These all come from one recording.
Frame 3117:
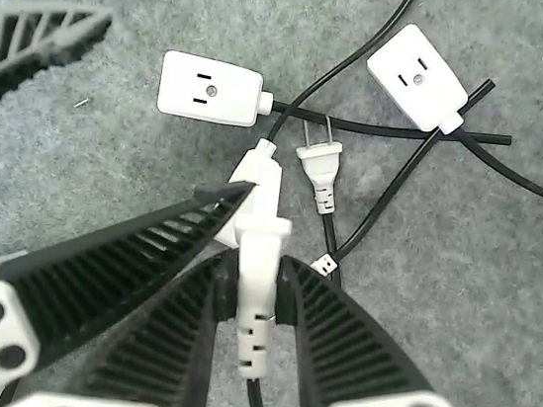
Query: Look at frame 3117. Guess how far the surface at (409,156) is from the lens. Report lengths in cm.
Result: The surface at (409,156) appears at a camera distance of 24.8 centimetres.
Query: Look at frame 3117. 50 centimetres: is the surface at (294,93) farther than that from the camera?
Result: Nope.
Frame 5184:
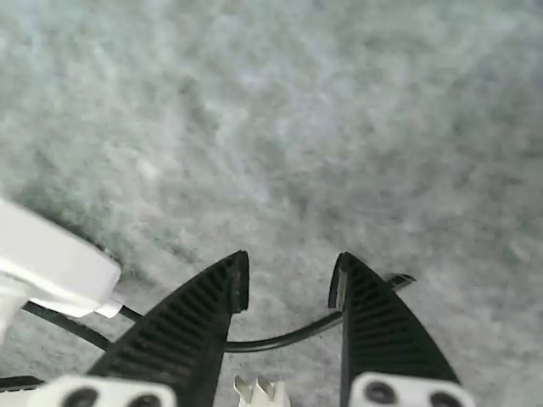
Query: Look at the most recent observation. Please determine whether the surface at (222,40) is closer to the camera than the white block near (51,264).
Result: Yep.
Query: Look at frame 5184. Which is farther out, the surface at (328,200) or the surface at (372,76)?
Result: When the surface at (328,200) and the surface at (372,76) are compared by camera distance, the farther is the surface at (328,200).
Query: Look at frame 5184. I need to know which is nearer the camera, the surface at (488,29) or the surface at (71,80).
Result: Of the surface at (71,80) and the surface at (488,29), the one nearer the lens is the surface at (488,29).
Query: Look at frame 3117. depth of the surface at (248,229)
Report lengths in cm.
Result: The depth of the surface at (248,229) is 11.5 centimetres.
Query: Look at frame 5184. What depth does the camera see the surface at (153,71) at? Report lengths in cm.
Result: The distance between the lens and the surface at (153,71) is 10.2 centimetres.
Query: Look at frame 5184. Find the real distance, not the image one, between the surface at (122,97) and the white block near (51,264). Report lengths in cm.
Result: Between the surface at (122,97) and the white block near (51,264), the distance is 6.6 centimetres.
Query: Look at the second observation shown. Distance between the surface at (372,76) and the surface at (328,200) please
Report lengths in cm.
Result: The surface at (328,200) lies at a distance from the surface at (372,76) of about 3.9 centimetres.
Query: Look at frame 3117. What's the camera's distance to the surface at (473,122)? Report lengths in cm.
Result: Relative to the camera, the surface at (473,122) sits at a depth of 24.7 centimetres.
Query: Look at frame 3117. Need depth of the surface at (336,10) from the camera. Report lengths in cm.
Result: In camera coordinates, the surface at (336,10) has a depth of 23.7 centimetres.
